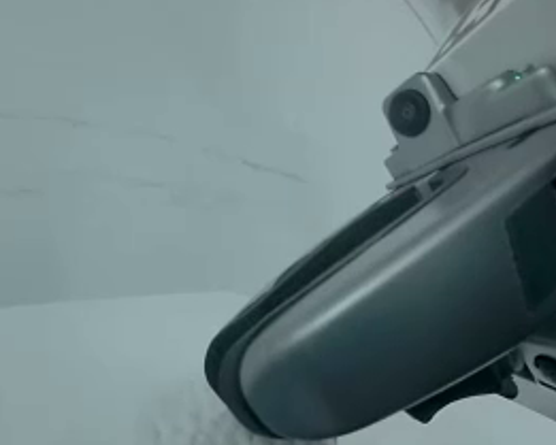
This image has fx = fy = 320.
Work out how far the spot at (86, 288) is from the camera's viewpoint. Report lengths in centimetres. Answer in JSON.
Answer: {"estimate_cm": 60.0}
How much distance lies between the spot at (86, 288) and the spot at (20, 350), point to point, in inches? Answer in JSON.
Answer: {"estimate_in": 15.3}
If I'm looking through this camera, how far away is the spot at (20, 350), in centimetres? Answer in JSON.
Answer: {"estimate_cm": 23.9}
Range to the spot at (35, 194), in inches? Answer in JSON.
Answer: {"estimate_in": 21.0}
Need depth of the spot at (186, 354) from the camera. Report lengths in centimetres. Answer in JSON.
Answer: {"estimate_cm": 31.0}
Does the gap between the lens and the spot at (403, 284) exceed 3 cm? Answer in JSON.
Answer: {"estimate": true}
